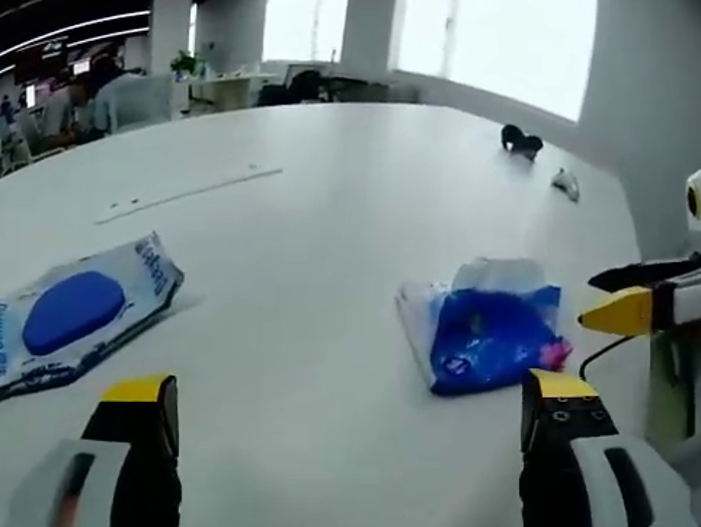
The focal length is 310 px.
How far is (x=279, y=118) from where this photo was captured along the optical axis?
0.81 meters

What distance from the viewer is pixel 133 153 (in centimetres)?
50.8

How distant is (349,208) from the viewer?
1.257 ft

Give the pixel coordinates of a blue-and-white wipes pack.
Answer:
(77, 312)

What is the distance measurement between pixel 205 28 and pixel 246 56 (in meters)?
1.87

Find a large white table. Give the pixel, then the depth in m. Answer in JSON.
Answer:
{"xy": [325, 211], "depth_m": 0.371}

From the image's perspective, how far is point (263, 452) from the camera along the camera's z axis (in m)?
0.14

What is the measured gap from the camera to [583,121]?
58.70 inches

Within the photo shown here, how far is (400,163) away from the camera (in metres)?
0.56

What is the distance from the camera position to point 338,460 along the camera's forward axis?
147 mm

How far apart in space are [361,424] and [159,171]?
49.5 cm

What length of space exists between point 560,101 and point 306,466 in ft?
7.89

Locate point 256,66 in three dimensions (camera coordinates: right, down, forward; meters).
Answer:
(-1.087, -2.296, 2.951)

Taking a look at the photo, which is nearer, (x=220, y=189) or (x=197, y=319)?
(x=197, y=319)

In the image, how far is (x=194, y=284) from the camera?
9.54 inches

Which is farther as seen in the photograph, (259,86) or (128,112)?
(259,86)

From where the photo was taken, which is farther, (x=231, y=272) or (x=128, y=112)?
(x=128, y=112)

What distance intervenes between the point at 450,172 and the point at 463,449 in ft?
1.69

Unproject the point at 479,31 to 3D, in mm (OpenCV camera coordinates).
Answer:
(1027, -1782, 1741)
